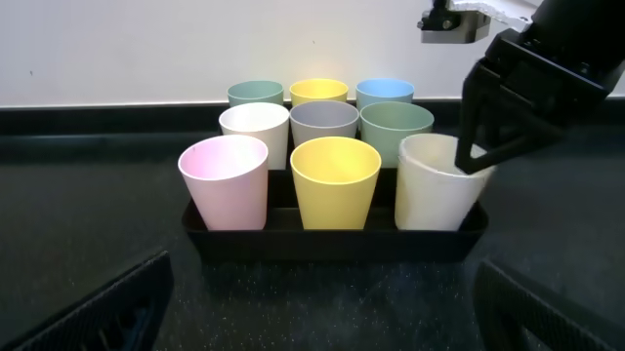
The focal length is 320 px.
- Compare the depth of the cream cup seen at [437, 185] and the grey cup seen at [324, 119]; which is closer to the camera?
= cream cup
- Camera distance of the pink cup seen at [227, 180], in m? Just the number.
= 0.241
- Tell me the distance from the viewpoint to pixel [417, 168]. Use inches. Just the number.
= 9.6
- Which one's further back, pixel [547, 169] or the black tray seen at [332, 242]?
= pixel [547, 169]
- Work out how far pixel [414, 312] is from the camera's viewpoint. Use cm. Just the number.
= 23.9
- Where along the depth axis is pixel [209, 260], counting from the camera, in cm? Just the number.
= 28.2
